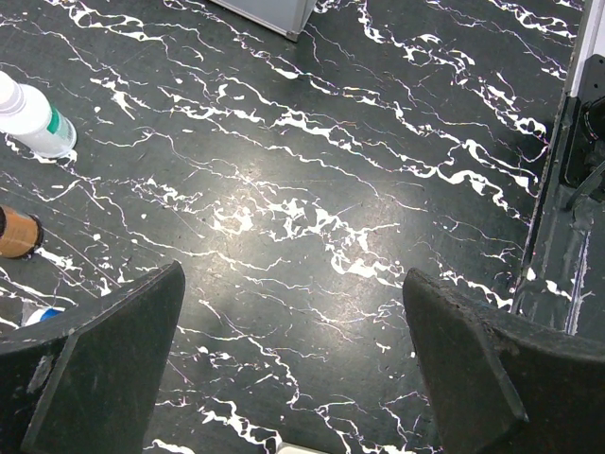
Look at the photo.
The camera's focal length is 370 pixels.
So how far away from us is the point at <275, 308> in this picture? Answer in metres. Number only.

0.380

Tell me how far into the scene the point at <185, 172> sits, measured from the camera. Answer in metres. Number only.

0.390

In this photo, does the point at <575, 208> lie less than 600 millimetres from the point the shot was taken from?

yep

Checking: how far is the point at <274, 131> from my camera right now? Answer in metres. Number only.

0.414

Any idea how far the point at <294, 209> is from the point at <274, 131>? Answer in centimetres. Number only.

9.1

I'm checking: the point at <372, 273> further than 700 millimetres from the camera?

nope

